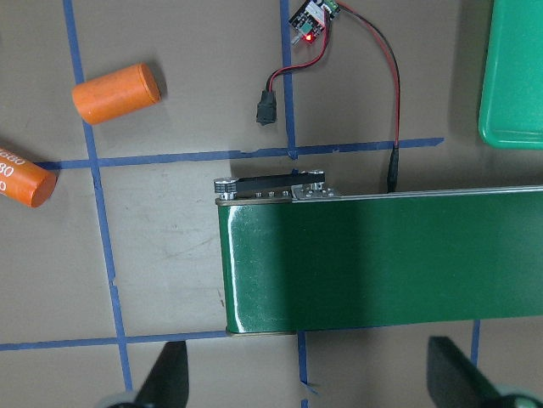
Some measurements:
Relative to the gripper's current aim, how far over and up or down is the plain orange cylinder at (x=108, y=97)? Left by 19.0 cm, up by 14.2 cm
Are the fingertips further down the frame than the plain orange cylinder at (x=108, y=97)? Yes
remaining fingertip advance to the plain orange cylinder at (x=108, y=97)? 27.4 cm
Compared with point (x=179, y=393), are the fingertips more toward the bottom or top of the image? Top
